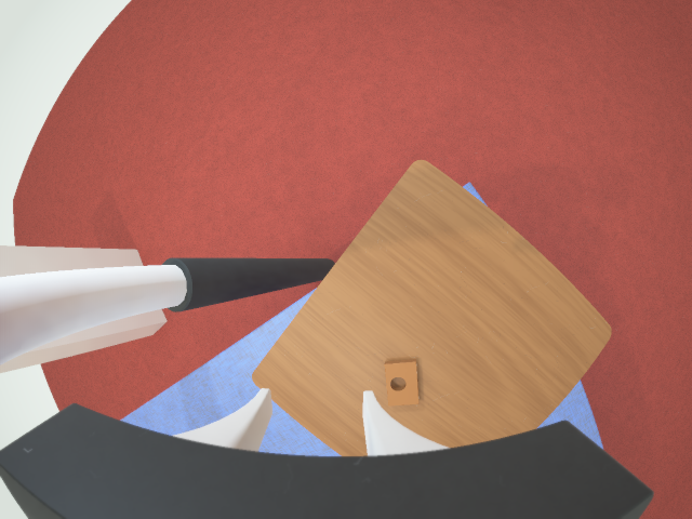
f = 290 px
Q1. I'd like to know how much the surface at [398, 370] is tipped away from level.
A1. Approximately 0°

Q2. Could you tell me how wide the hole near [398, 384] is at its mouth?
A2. Approximately 20 mm

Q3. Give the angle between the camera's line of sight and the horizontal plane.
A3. Approximately 77°

